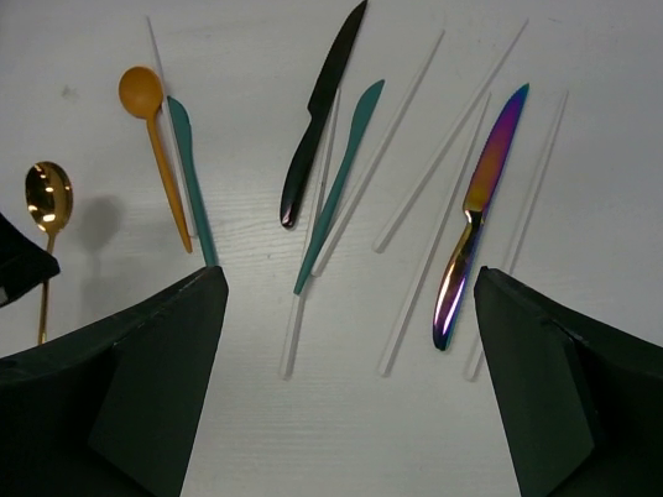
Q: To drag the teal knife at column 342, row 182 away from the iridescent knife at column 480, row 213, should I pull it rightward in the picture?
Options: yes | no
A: no
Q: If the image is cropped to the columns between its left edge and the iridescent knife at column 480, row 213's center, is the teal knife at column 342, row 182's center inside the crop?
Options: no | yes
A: yes
